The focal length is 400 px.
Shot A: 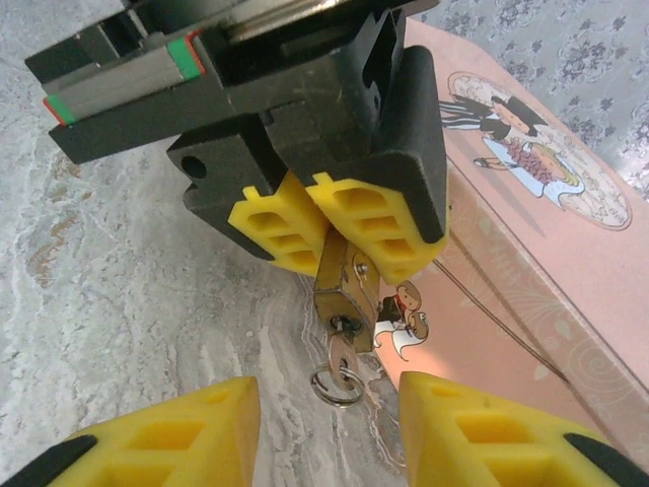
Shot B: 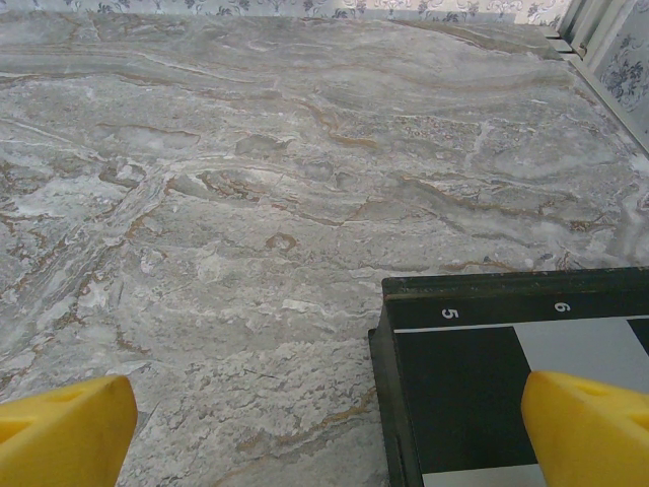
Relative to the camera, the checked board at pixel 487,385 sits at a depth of 4.6 in.
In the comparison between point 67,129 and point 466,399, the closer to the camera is point 466,399.
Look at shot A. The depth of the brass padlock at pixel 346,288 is 3.8 in.
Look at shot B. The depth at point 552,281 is 5.4 in.
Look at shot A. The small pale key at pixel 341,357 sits 4.0 in from the camera.
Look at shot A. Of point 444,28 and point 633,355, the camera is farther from point 444,28.
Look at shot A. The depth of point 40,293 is 5.2 in.
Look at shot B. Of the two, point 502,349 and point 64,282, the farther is point 64,282.
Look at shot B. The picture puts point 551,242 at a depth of 8.1 in.
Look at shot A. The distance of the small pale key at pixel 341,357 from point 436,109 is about 2.8 in.
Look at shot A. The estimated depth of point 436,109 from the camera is 4.2 in.
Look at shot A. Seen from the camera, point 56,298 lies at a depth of 5.2 in.
